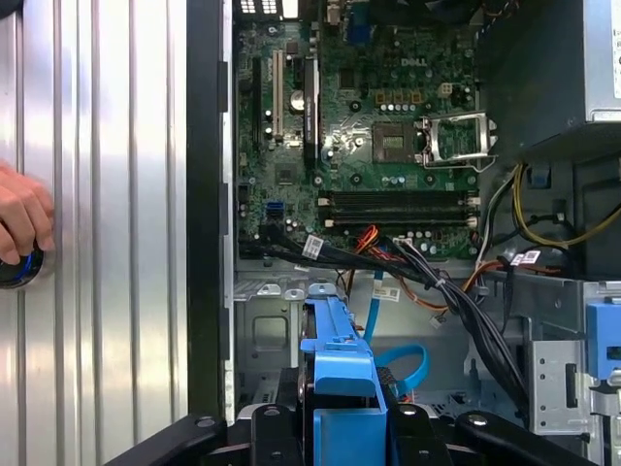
(1) Quick one: depth of the board seen at (388, 125)? No need to be exact.
Solution: about 39 centimetres
(2) Please report the distance between the lens and the spot at pixel (525, 208). No need to be exact.
Solution: about 40 centimetres
(3) Camera-to-spot at pixel (478, 114) range? No need to be exact.
Solution: about 37 centimetres
(4) camera to the spot at pixel (135, 149) distance pls
No need to be exact.
Solution: about 41 centimetres
(5) How far are the board seen at (388, 125) and the spot at pixel (63, 424) from each other? No need to be exact.
Solution: about 46 centimetres
(6) Report the depth value at the spot at pixel (320, 16). No need to be exact.
Solution: about 37 centimetres
(7) Camera distance of the spot at pixel (63, 424)? No need to be exact.
Solution: about 40 centimetres
(8) Range to the spot at pixel (82, 357)? No need to be exact.
Solution: about 40 centimetres
